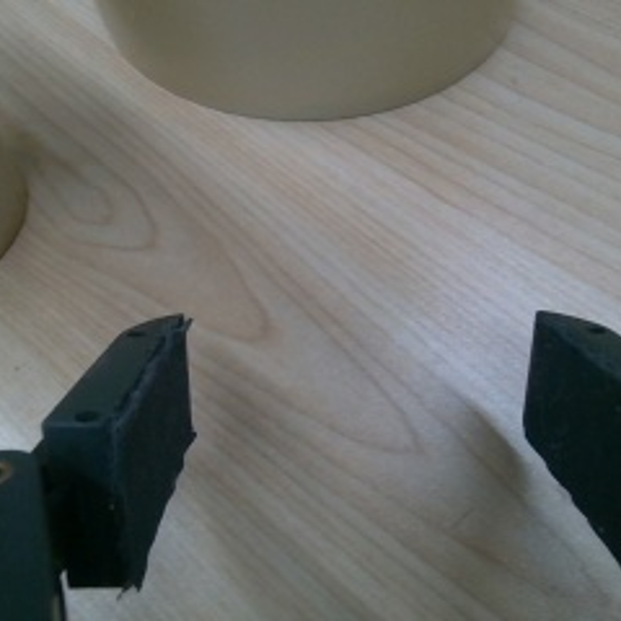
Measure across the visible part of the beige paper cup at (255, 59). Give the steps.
True size ≈ 10.0 cm
Edges: (128, 59), (485, 59)
Size in the image = 485 - 128 = 357 px
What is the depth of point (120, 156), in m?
0.15
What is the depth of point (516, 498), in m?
0.11
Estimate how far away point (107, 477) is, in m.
0.06
